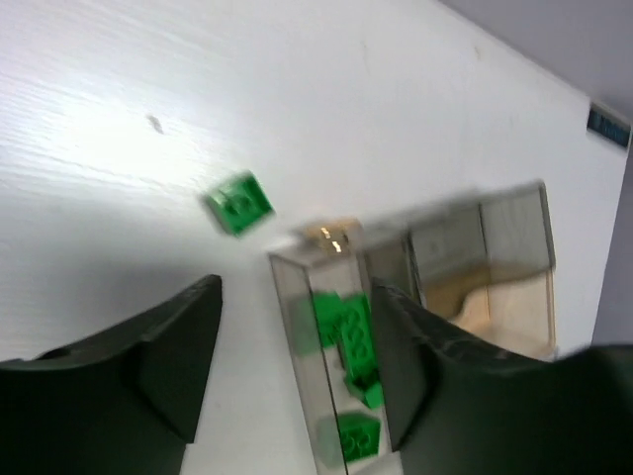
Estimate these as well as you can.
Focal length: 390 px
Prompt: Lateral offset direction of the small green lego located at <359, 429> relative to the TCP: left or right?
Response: Hmm, right.

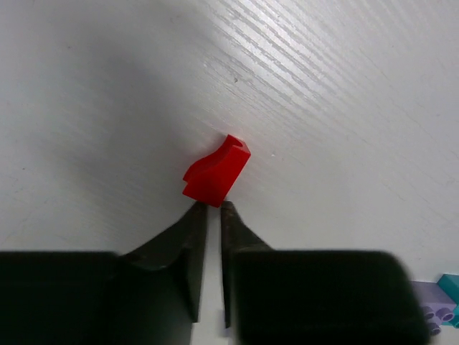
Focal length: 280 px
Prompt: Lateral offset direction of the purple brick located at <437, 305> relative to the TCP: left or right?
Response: Hmm, right.

